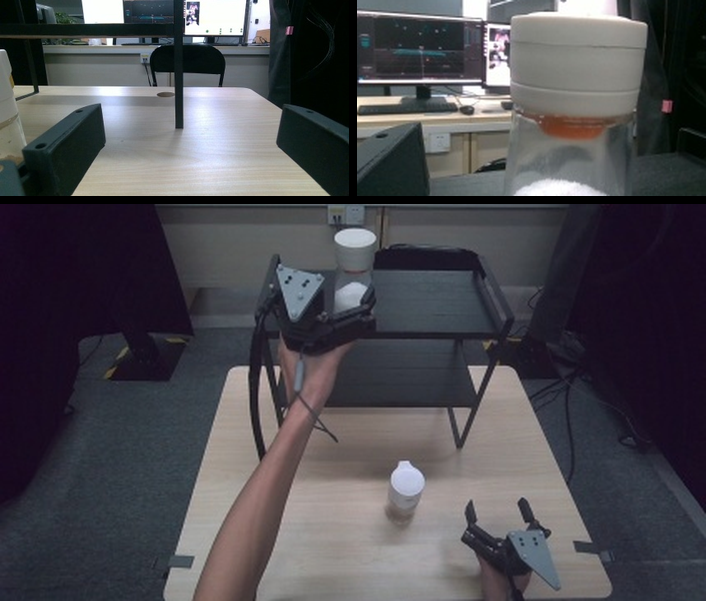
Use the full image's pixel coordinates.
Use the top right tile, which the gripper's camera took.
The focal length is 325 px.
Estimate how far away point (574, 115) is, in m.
0.118
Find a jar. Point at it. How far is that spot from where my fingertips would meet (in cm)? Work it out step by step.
Where the fingertips would meet: pixel (577, 133), depth ≈ 11.4 cm
Jar: pixel (569, 156), depth ≈ 12.2 cm
Forward = object depth - fingertip depth = 12.2 - 11.4 = 0.8 cm
Right of the fingertips ≈ -0.2 cm
Down from the fingertips ≈ 0.9 cm
Straight-line distance = √(forward² + right² + down²) = √(0.8² + (-0.2)² + 0.9²) = 1.2 cm
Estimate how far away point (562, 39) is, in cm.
11.4
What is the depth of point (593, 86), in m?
0.116
